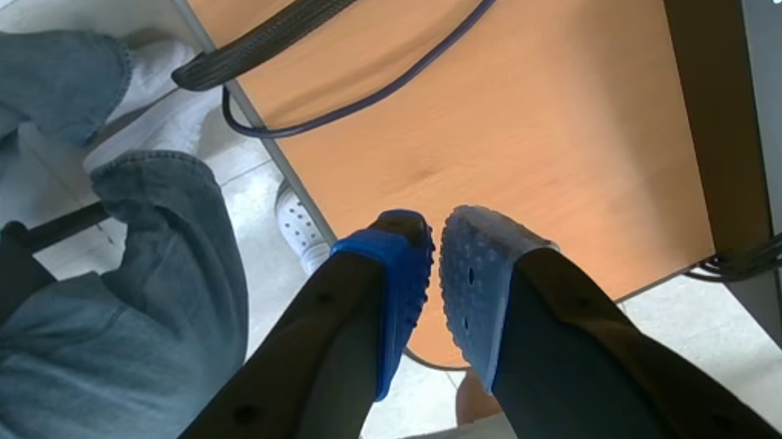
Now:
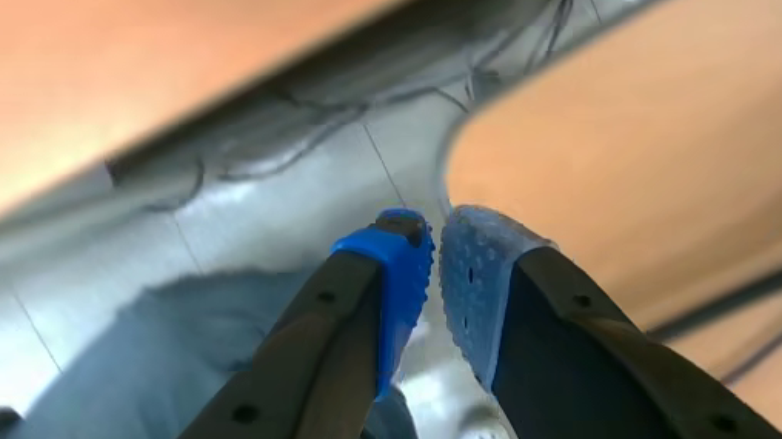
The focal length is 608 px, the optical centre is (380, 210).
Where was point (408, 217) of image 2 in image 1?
on the gripper
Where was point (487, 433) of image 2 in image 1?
[298, 199]
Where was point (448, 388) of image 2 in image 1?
[261, 158]
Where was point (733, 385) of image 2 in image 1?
[463, 45]
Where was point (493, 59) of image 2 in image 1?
out of view
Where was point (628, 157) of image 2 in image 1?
out of view
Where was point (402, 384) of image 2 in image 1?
[211, 159]
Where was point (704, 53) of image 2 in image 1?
out of view
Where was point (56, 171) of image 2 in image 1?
out of view
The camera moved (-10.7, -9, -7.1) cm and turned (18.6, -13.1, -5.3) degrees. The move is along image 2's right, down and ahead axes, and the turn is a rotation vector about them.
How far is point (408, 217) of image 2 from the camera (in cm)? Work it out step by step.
Same point in image 1: it moves with the camera, so can't triangulate
Estimated depth ≈ 12.1 cm
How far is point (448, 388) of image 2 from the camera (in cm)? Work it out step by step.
Same point in image 1: (261, 158)
Lens distortion: small
Corrected for the turn = (261, 158) rotated by (-18.6, 13.1, 5.3) degrees = (397, 354)
Shift in x = 397 − 448 = -51 px
Pixels from centre = 397 − 380 = 17 px
Depth = (focal length × move right − pixels from centre × move ahead) ÷ shift = (608 × (-10.7) − 17 × (-7.1)) ÷ (-51) = (-6505.6 − (-120.7)) ÷ (-51) = -6384.9 ÷ (-51) = 125.2 cm
